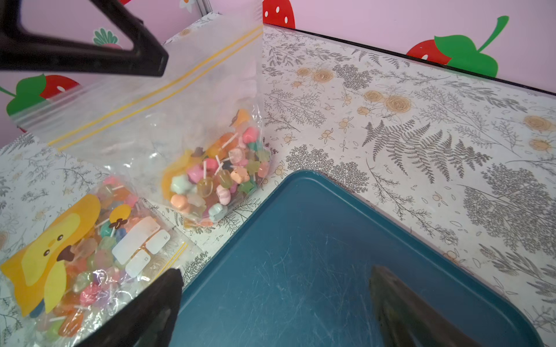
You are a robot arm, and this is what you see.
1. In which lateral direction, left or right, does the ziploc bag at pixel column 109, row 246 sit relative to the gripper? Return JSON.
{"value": "left"}
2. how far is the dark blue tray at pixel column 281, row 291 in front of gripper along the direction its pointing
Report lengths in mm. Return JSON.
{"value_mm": 69}
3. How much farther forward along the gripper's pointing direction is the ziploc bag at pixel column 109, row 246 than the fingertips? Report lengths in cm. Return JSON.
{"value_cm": 12.1}
